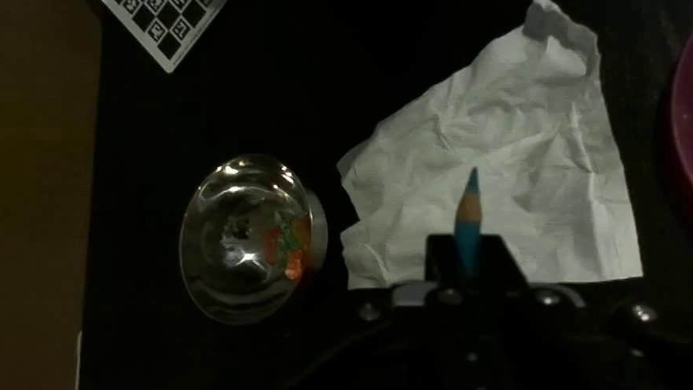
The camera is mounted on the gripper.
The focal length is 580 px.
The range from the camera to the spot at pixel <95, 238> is 58.9 centimetres.
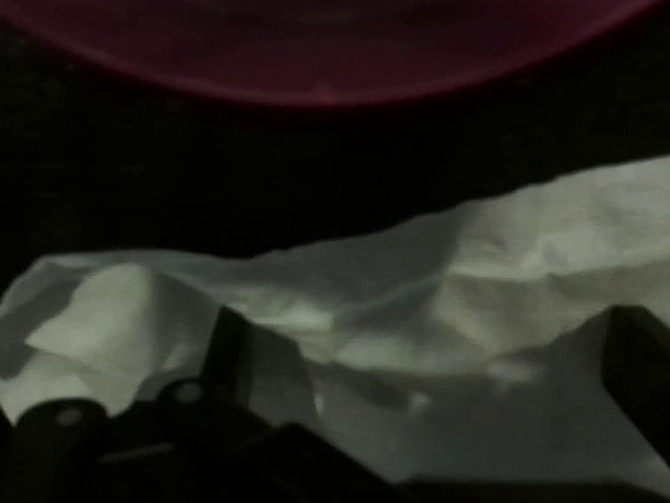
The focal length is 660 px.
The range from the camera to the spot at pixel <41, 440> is 9.8 centimetres.
